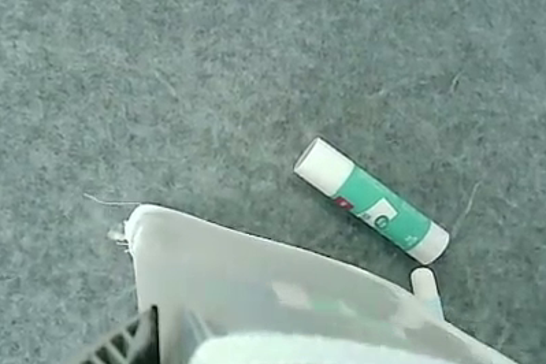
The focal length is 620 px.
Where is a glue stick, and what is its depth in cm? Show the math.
Pixel: (323, 164)
Edge pixels: (304, 152), (441, 253)
Size in the image = sqrt((441 - 304)^2 + (253 - 152)^2) = 170 px
True size ≈ 8.0 cm
Distance from the camera = focal length * true size / size in the image = 620 * 8.0 / 170 = 29.2 cm
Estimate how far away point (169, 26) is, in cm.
27.2
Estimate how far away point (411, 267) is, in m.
0.291
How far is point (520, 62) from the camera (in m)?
0.298
